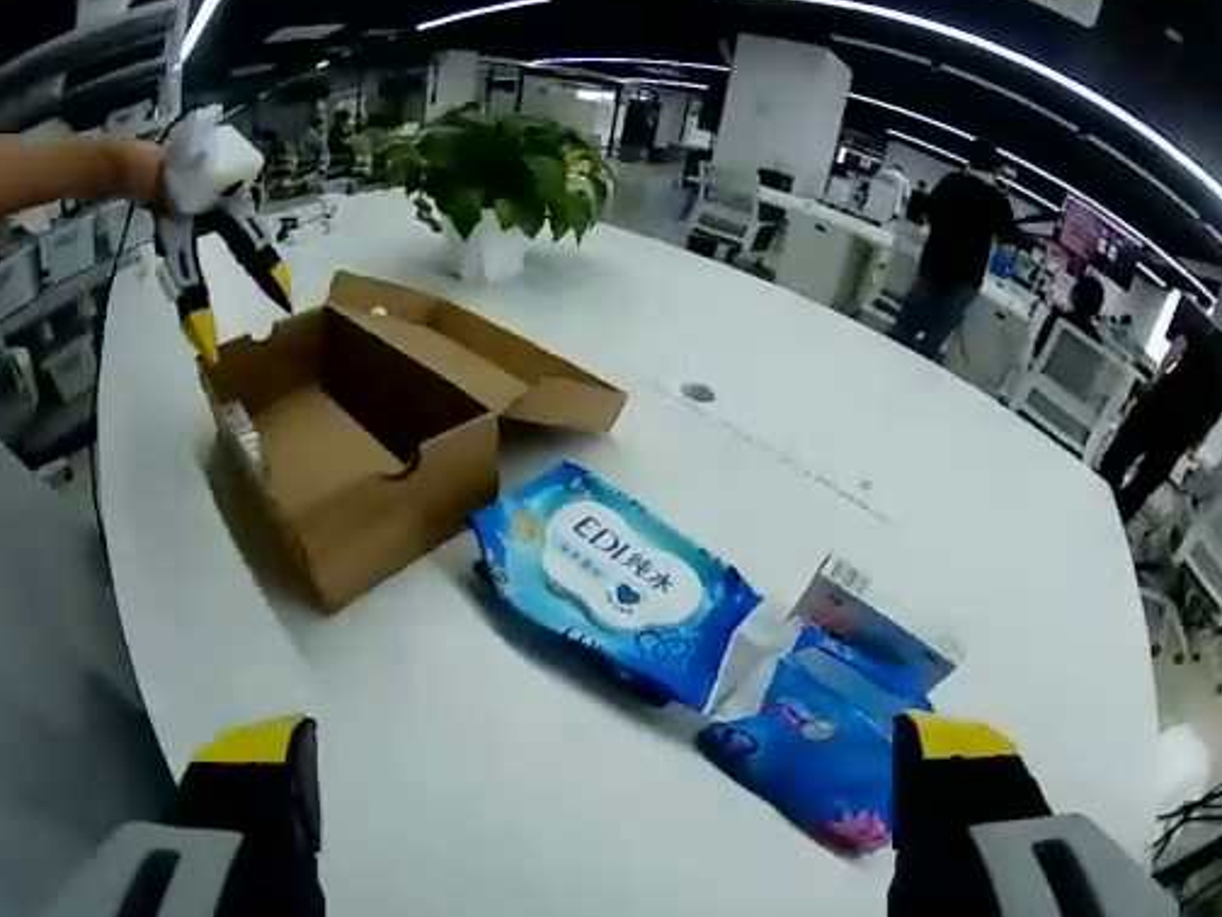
Prompt: From where the camera stands, is the long white barcoded carton near <840, 600> or the box near <377, 394> closer?
A) the box
B) the long white barcoded carton
Response: B

Prompt: Find the depth of the blue tissue pack near <583, 559>.
A) 502 millimetres
B) 317 millimetres
Response: B

Prompt: what length is the blue tissue pack near <583, 559>
A) 611 millimetres
B) 90 millimetres
C) 323 millimetres
D) 170 millimetres
Response: D

